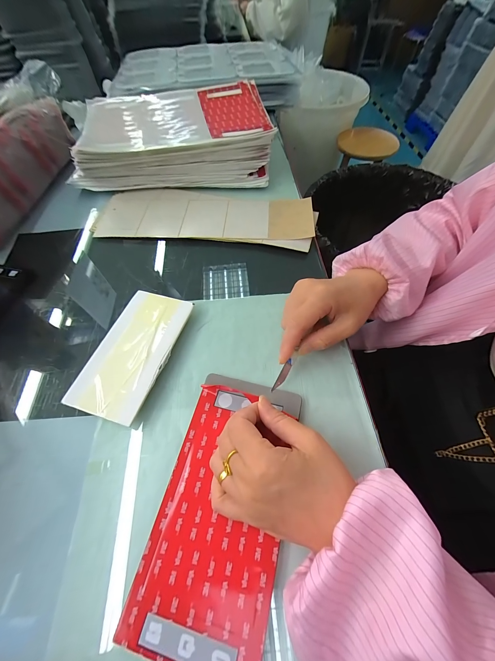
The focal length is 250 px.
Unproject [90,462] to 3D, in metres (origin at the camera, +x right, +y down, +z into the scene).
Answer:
(-0.147, 0.124, 0.232)

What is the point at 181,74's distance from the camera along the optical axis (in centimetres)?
56.3

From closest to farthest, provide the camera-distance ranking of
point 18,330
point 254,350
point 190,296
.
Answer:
1. point 254,350
2. point 190,296
3. point 18,330

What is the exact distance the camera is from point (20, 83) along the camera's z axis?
450 mm

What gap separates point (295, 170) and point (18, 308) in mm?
1458

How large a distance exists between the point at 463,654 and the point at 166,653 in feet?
0.576

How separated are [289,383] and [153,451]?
149 millimetres

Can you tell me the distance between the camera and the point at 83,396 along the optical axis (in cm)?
25.0

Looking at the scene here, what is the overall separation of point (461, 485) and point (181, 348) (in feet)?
1.313

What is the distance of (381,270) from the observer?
0.270m

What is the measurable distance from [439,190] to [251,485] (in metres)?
1.055

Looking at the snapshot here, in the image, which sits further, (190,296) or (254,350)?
(190,296)

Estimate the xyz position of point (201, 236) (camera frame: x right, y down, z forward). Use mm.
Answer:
(-69, -142, 372)

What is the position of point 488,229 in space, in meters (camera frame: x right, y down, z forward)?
(0.245, -0.102, 0.251)

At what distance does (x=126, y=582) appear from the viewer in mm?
184

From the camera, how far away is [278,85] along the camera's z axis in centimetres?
56.3

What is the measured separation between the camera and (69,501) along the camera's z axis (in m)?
0.300

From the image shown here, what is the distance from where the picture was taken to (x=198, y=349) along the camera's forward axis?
28.6 cm

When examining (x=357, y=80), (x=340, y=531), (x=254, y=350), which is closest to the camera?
(x=340, y=531)

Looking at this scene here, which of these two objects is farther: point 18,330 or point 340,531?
point 18,330

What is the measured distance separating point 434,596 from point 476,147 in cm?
201.6

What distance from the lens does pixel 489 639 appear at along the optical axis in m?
0.126

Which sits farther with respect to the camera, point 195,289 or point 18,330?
point 18,330
